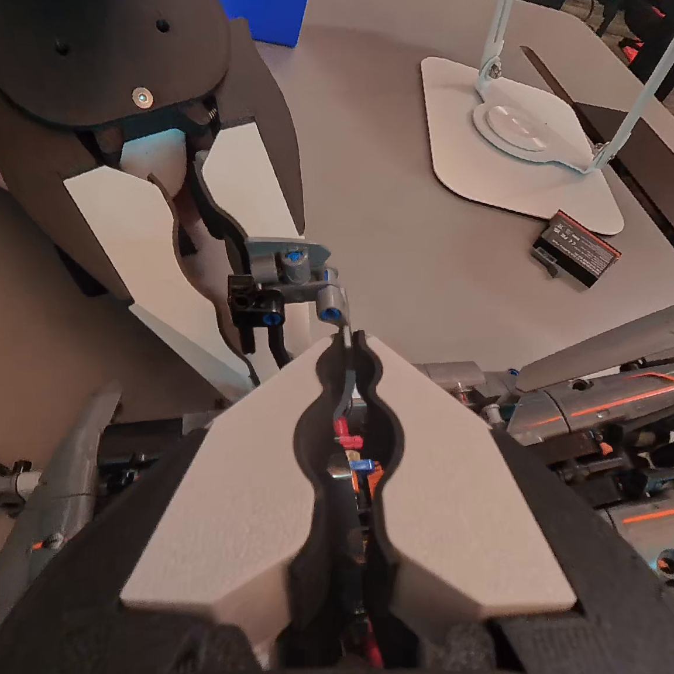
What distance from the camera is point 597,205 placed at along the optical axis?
15.70 inches

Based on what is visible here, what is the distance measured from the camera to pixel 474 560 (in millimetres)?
66

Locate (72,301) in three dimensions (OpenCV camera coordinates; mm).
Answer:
(-122, -15, 226)

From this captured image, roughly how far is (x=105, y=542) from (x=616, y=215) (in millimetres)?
443

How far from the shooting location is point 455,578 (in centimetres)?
6.3

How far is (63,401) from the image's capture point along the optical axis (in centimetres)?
19.5

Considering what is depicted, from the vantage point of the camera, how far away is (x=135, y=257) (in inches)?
6.21

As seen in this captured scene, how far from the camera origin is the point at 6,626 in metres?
0.058

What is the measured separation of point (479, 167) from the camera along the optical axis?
0.389 m

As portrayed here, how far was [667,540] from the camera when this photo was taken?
0.438ft

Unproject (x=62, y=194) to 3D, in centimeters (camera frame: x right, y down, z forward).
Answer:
(-8.3, -4.2, 15.1)

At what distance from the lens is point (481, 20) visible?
0.613m

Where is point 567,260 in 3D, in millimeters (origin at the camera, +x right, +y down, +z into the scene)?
(163, -51, 334)
